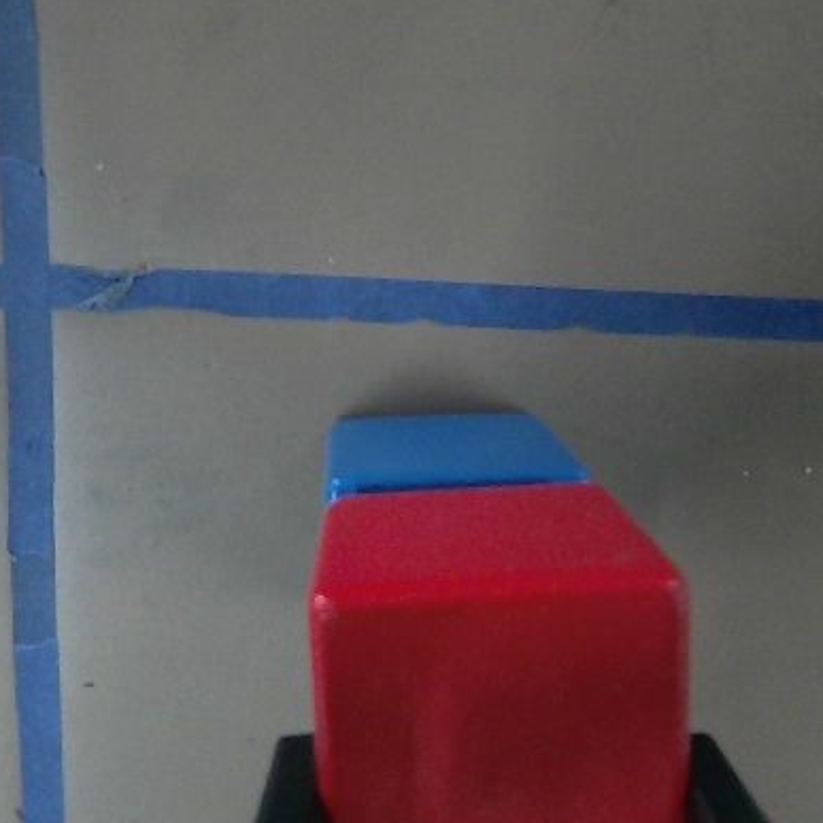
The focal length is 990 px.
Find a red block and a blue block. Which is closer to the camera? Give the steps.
Red block: pixel (492, 707), depth ≈ 12.7 cm
Blue block: pixel (439, 456), depth ≈ 19.3 cm
Comparison: 12.7 < 19.3
Answer: red block
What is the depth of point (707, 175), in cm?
22.0
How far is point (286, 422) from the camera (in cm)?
22.6
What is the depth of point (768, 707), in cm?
25.2
